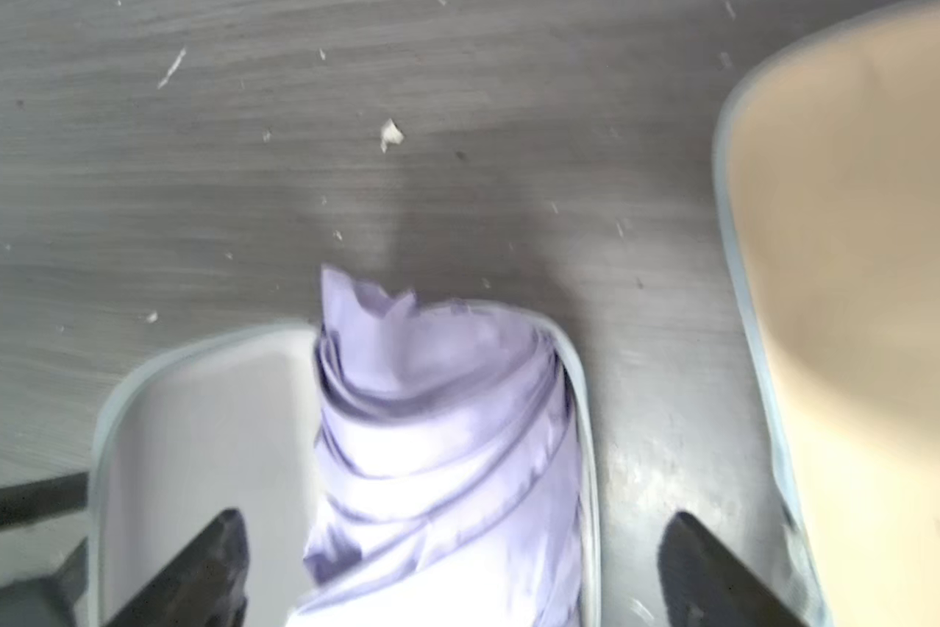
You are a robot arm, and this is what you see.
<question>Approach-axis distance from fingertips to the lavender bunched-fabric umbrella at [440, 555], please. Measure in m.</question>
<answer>0.019</answer>
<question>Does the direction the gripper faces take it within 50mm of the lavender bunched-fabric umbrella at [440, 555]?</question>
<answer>yes</answer>
